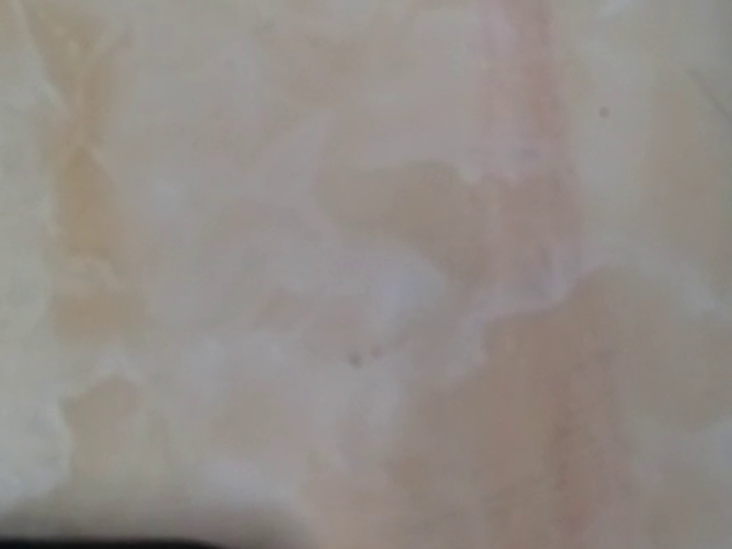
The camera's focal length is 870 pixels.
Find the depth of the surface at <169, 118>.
The depth is 5 in.
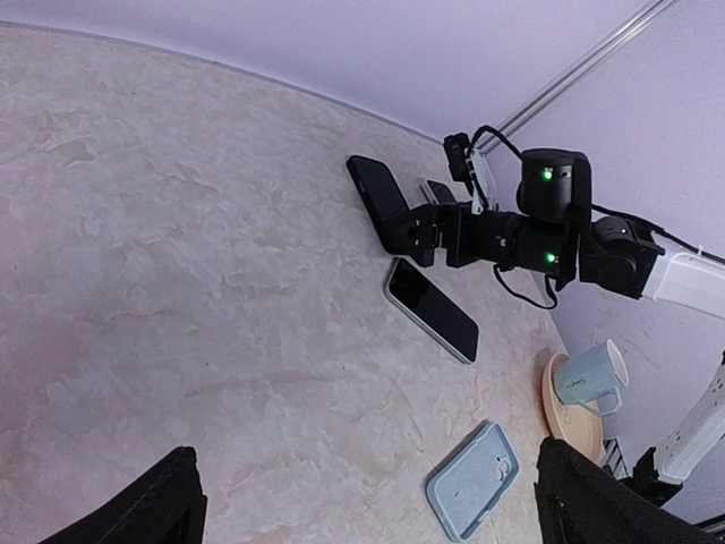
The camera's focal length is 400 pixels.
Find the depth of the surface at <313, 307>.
The depth is 14 in.
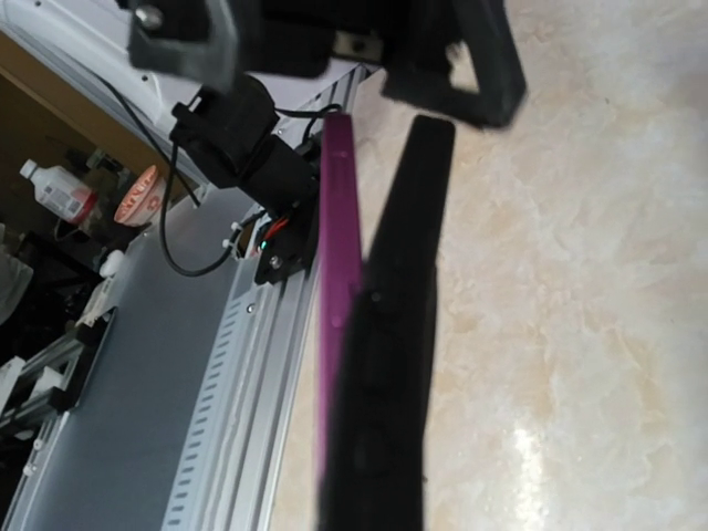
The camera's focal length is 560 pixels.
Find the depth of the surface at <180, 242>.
The depth is 30 in.
